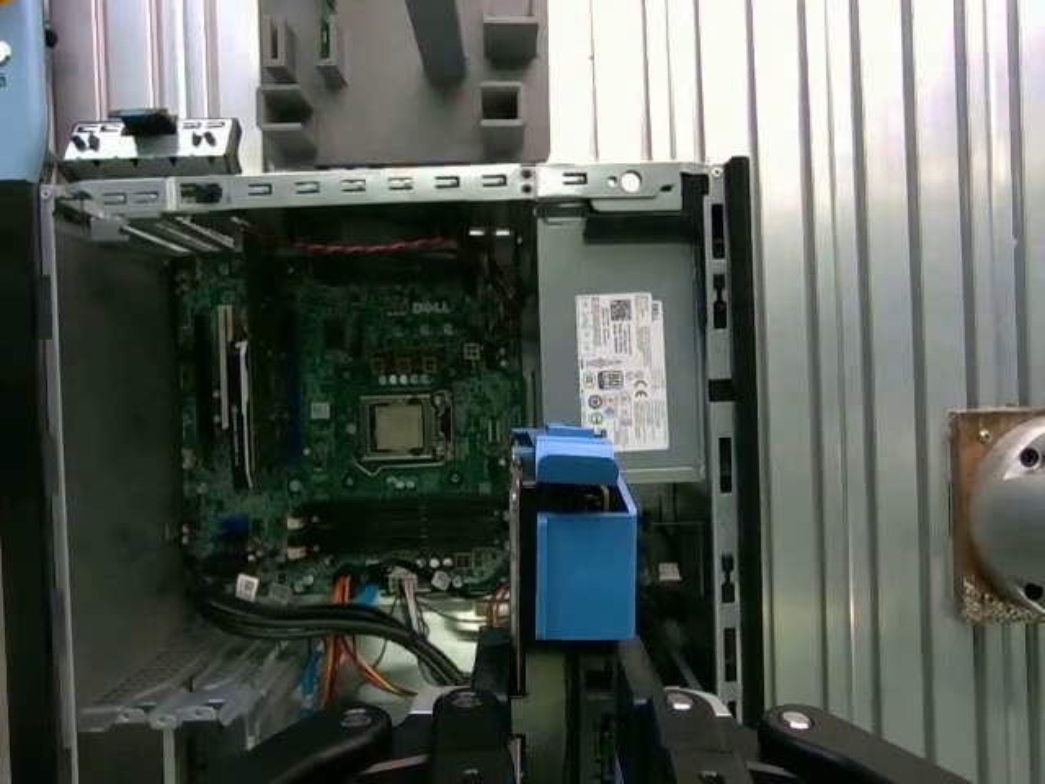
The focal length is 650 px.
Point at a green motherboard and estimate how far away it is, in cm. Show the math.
Position in the image: (394, 410)
Edges: (181, 425), (524, 415)
Span in the image = √((524 - 181)² + (425 - 415)²) = 343 px
Real span ≈ 24.3 cm
Distance = focal length × real span / span in the image = 650 × 24.3 / 343 = 46.0 cm
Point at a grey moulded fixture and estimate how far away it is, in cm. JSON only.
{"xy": [410, 84], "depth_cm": 46.6}
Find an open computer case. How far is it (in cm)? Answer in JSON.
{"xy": [733, 410], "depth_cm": 30.8}
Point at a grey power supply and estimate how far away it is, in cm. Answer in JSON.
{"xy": [629, 368], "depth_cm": 31.7}
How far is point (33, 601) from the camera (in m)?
0.301
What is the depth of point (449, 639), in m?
0.442
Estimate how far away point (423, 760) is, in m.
0.101
